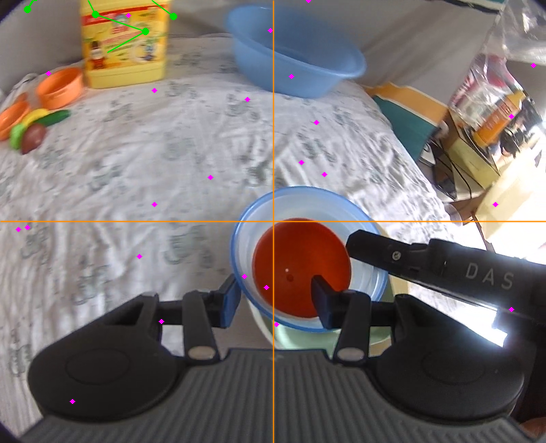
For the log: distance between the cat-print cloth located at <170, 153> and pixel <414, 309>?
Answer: Roughly 305 millimeters.
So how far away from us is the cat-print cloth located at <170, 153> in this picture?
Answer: 293 millimeters.
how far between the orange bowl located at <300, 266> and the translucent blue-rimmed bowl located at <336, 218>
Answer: About 43 millimeters, straight-line.
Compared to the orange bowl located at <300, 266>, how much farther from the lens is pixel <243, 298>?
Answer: Pixel <243, 298> is 77 millimeters farther back.
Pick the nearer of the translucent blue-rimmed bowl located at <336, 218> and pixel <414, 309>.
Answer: Pixel <414, 309>.
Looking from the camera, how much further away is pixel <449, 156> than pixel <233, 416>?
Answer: 544 millimeters.
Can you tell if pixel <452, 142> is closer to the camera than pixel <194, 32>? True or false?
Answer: False
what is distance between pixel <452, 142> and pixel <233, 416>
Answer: Estimated: 769 millimeters.
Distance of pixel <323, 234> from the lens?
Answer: Its depth is about 160 millimeters.
